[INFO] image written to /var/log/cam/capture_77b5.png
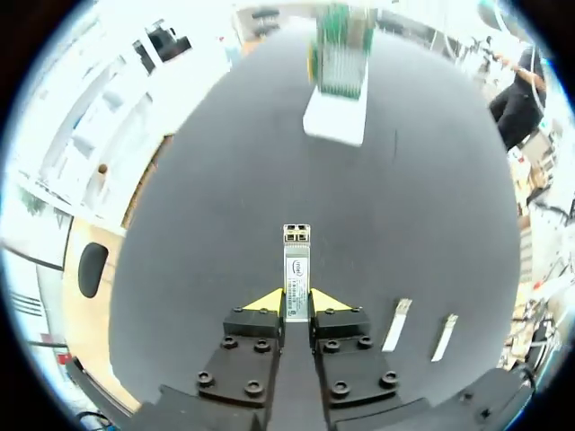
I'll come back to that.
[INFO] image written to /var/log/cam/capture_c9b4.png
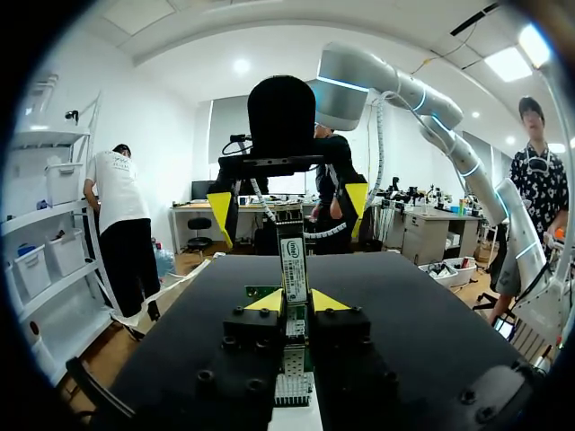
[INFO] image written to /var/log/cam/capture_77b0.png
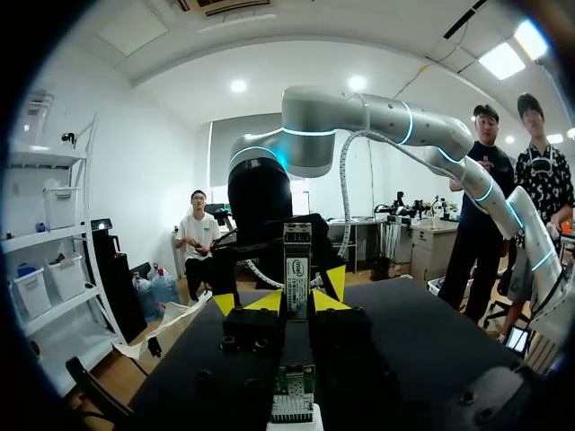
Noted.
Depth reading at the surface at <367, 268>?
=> 260.8 centimetres
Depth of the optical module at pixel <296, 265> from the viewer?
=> 10.5 centimetres
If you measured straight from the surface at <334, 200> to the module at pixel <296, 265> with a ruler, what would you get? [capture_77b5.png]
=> 11.3 centimetres
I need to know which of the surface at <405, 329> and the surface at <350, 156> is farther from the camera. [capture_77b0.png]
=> the surface at <350, 156>
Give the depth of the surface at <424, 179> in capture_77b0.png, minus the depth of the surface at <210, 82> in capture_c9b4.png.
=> 58.2 centimetres
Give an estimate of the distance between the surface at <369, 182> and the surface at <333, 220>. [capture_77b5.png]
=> 6.5 centimetres
